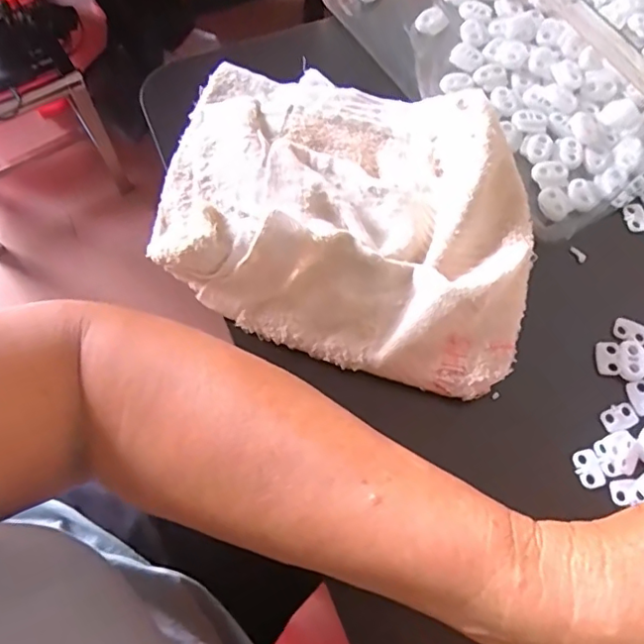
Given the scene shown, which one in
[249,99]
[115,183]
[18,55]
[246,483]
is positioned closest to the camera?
[246,483]

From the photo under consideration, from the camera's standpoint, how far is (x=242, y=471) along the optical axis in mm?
228

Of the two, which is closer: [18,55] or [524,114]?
[524,114]

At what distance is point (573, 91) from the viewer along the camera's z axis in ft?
1.215

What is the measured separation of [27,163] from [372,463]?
116.9cm

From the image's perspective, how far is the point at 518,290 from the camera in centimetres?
29.5

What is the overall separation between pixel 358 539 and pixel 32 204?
47.61 inches

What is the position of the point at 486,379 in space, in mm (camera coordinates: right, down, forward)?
(83, 29, 289)

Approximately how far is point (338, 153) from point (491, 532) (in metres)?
0.226

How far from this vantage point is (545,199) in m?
0.341

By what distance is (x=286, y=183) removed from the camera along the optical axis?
316mm

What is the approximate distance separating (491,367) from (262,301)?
12.2 centimetres

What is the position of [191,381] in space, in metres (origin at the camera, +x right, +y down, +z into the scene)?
(-0.056, 0.026, 0.248)

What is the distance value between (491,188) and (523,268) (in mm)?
44

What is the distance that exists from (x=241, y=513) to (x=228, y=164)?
195 millimetres

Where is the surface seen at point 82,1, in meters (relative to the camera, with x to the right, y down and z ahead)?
(-0.644, -0.863, 1.551)

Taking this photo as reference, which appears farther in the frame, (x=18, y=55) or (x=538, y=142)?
(x=18, y=55)

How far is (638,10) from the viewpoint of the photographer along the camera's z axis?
0.389 metres

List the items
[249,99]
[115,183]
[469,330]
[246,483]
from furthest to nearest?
[115,183], [249,99], [469,330], [246,483]

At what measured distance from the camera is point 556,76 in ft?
1.226

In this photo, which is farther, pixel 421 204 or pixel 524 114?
pixel 524 114

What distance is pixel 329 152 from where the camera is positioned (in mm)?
338

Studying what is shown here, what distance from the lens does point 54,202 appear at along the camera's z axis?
1.207 m
